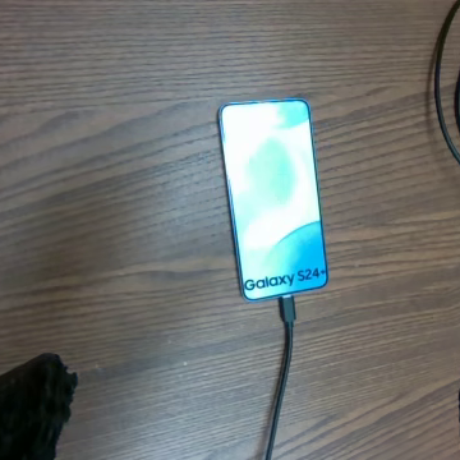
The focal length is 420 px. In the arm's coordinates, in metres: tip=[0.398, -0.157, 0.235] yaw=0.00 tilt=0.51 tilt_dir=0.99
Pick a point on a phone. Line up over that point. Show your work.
Phone: pixel (267, 141)
Going straight down, the gripper lands at: (179, 263)
Error right in the picture ~ 0.068 m
Error up in the picture ~ 0.097 m
Picture right, in the arm's axes = (cos(yaw), sin(yaw)) = (cos(0.00), sin(0.00)) = (1.000, 0.000)
Picture up, in the arm's axes = (-sin(yaw), cos(yaw)) = (0.000, 1.000)
Move = error right * picture right + error up * picture up = 0.068 * (1.000, 0.000) + 0.097 * (0.000, 1.000) = (0.068, 0.097) m
New position = tip + move = (0.398, -0.157) + (0.068, 0.097) = (0.466, -0.060) m
Length of the move = sqrt(0.068**2 + 0.097**2) = 0.118 m
Lined up already (within 0.02 m)? 0.118 >= 0.02, so no
